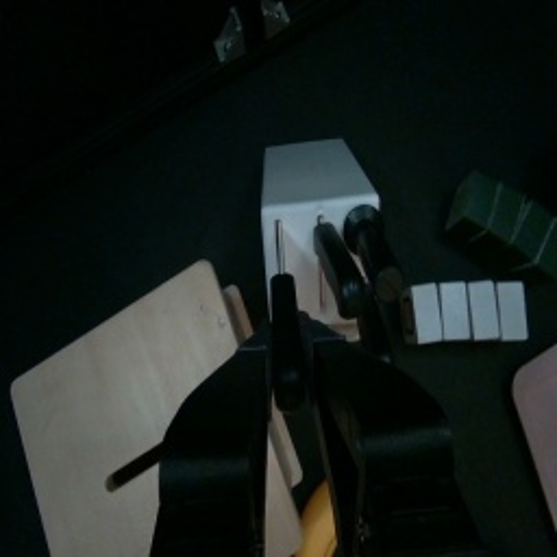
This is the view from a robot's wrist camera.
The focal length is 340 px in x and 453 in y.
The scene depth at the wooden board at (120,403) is 0.214m.
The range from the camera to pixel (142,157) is 0.343m.
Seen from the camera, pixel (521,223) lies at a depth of 0.284m.
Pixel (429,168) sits 0.326m from the camera.
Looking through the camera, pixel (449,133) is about 0.328m away.
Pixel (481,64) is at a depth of 0.332m.
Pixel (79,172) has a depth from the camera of 0.342m.
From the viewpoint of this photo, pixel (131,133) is 0.336m away.
